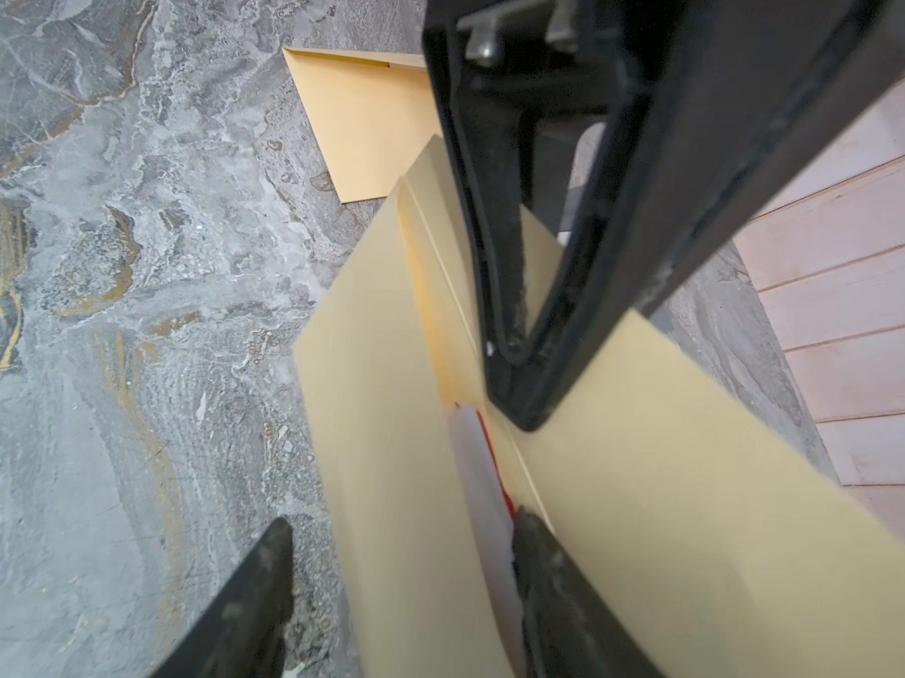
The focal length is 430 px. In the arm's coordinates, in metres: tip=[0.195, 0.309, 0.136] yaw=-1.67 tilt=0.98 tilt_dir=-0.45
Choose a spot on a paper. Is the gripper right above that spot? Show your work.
Paper: at (364, 92)
Going straight down, the gripper lands at: (289, 524)
Gap right in the image ~ 0.019 m
Gap up in the image ~ 0.257 m
Image right, in the arm's axes = (cos(yaw), sin(yaw)) = (cos(-1.67), sin(-1.67)) = (-0.099, -0.995)
Image up, in the arm's axes = (-sin(yaw), cos(yaw)) = (0.995, -0.099)
Move = gap right * image right + gap up * image up = 0.019 * (-0.099, -0.995) + 0.257 * (0.995, -0.099) = (0.254, -0.044) m
Goal = tip + move = (0.195, 0.309) + (0.254, -0.044) = (0.449, 0.265) m
Length of the move = sqrt(0.254**2 + (-0.044)**2) = 0.258 m
Lined up (within 0.02 m)? 0.258 >= 0.02, so no
